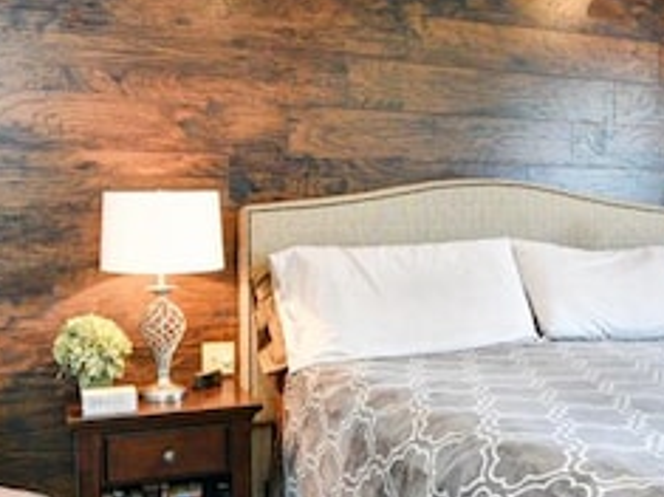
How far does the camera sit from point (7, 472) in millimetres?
3061

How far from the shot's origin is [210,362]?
324cm

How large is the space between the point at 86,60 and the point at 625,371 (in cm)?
217

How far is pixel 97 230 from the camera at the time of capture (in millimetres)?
3148

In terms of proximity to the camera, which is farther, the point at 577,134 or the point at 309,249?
the point at 577,134

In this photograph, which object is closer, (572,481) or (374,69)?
(572,481)

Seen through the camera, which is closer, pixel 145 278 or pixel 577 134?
pixel 145 278

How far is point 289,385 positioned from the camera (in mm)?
2898

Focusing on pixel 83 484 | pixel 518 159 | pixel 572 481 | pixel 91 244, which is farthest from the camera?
pixel 518 159

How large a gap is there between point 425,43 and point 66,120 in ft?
5.04

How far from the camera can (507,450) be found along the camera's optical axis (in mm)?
1756

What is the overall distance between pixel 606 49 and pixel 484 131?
0.83 meters

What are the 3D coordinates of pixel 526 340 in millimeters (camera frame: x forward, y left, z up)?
(3165, -748, -350)

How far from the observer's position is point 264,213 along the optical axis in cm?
329

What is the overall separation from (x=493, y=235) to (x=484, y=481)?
81.5 inches

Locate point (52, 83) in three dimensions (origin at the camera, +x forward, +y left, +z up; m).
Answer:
(3.08, 0.99, 0.59)

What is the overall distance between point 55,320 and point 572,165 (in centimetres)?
242

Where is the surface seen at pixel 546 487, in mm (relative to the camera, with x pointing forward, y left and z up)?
(1581, -412, -455)

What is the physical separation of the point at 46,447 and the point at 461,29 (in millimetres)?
2422

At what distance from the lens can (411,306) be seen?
3.04 metres

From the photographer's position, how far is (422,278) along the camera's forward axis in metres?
3.15

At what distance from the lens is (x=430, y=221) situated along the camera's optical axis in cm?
357

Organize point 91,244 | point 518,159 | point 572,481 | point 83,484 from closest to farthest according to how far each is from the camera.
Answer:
point 572,481 < point 83,484 < point 91,244 < point 518,159
